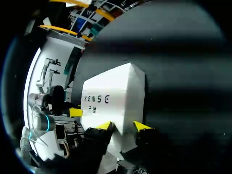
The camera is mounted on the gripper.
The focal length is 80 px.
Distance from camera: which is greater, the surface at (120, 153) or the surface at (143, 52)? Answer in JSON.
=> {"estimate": "surface at (143, 52)"}
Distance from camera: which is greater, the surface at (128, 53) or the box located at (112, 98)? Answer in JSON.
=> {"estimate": "surface at (128, 53)"}
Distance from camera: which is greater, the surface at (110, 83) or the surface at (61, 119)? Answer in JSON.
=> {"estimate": "surface at (61, 119)"}
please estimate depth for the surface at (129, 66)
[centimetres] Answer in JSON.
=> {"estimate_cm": 11.4}
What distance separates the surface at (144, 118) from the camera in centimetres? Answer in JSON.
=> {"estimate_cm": 12.3}
